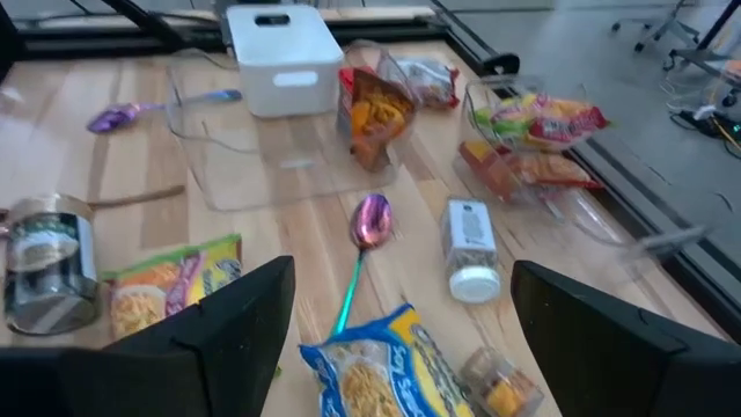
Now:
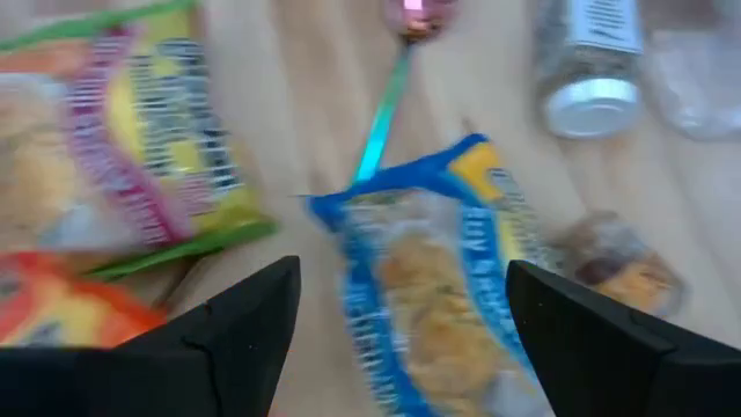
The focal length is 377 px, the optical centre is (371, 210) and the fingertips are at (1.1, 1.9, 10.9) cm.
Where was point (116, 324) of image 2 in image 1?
out of view
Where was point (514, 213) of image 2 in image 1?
[424, 352]
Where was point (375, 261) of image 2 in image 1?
[337, 382]
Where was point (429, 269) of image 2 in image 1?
[371, 386]
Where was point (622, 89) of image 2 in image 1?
[487, 273]
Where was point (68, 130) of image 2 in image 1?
[166, 315]
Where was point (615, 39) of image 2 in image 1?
[480, 244]
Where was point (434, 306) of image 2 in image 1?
[376, 410]
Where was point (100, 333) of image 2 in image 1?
out of view
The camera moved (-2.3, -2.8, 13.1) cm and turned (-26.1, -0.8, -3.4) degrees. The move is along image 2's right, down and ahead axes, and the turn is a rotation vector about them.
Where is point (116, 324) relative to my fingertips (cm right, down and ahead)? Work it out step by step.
Same point in image 1: out of view, so can't triangulate
Depth ~ 13.8 cm
Right of the camera ~ -9.5 cm
Down from the camera ~ 4.3 cm
From the fingertips = (right, down, depth) - fingertips = (-9.5, 4.3, 13.8) - (1.1, 1.9, 10.9) = (-10.6, 2.4, 2.9) cm
Is that point where the fingertips would close? no
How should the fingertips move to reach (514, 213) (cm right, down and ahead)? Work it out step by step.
Same point in image 1: (424, 352)
Lens distortion: small
Corrected for the turn = (424, 352) rotated by (26.1, 0.8, 3.4) degrees = (423, 177)
Disparity in x = 423 - 514 = -91 px
Pixels from centre = 423 - 371 = 52 px
Depth = (focal length * move right - pixels from centre * move ahead) / disparity = (377 * (-2.3) - 52 * 13.1) / (-91) = (-867.1 - 681.2) / (-91) = -1548.3 / (-91) = 17.0 cm
Right of the camera = (x - centre x) * depth / focal length = (514 - 371) * 17.0 / 377 = 6.4 cm
Down from the camera = (y - centre y) * depth / focal length = (213 - 210) * 17.0 / 377 = 0.1 cm
From the fingertips = (right, down, depth) - fingertips = (6.4, 0.1, 17.0) - (1.1, 1.9, 10.9) = (5.3, -1.8, 6.1) cm
Is that point where the fingertips would close? no
